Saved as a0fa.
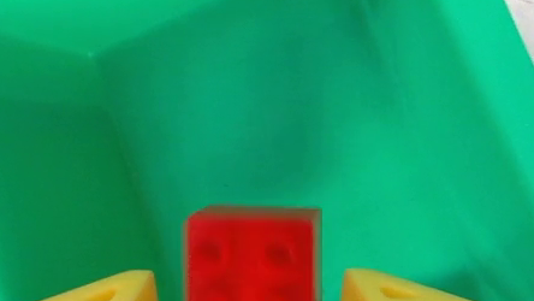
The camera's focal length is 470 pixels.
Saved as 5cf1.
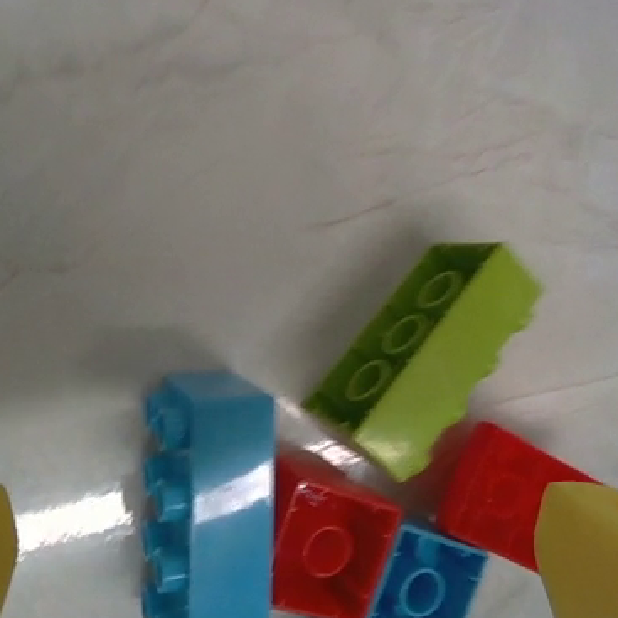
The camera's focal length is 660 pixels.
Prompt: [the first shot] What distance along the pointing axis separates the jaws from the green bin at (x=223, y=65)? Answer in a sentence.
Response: The green bin at (x=223, y=65) is 9.0 cm ahead.

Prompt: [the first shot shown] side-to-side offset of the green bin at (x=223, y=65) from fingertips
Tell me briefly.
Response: Probably 0.8 cm left.

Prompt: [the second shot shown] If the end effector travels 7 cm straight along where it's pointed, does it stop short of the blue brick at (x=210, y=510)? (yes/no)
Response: no

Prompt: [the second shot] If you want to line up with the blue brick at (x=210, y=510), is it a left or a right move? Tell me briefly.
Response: Looks like left.

